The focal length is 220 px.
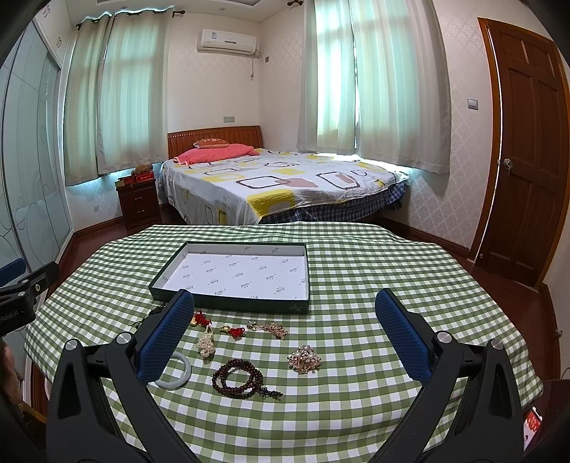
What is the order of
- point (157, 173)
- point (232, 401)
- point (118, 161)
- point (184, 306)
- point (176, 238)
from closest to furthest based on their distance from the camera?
point (184, 306) → point (232, 401) → point (176, 238) → point (118, 161) → point (157, 173)

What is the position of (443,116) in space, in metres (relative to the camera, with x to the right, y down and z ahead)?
(1.171, -0.843, 1.150)

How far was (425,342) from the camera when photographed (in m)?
0.063

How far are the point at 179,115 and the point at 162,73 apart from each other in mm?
627

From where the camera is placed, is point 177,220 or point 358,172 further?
point 177,220

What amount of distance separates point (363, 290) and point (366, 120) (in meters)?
1.749

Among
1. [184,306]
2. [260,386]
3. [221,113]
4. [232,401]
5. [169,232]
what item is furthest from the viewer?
[221,113]

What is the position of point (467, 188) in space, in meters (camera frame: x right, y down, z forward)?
(1.401, -0.316, 1.241)

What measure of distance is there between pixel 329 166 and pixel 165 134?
6.320 feet

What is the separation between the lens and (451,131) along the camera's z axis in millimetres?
1196

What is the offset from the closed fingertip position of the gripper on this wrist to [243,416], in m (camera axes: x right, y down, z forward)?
(-0.054, 0.202, 0.072)

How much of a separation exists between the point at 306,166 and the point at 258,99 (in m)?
2.046

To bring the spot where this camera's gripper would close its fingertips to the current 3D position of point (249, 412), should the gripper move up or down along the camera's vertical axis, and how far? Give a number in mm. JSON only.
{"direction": "down", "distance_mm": 199}

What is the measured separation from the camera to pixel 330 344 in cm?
31.6

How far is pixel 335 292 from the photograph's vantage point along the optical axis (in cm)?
43.5

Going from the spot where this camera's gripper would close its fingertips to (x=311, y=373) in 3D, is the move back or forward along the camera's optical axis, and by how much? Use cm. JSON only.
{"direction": "forward", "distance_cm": 13.8}

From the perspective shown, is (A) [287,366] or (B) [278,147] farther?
(B) [278,147]

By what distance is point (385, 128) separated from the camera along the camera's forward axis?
1.563m

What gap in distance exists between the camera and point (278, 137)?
2.800m

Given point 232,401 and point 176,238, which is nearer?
point 232,401

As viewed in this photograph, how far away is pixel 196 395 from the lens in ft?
0.728

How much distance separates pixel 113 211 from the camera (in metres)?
2.050

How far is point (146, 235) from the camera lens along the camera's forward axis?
690mm

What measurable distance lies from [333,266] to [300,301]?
0.183 metres

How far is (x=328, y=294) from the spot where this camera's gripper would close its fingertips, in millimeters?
330

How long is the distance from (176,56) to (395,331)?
3.231m

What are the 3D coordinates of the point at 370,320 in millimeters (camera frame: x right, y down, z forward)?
(156, 165, 357)
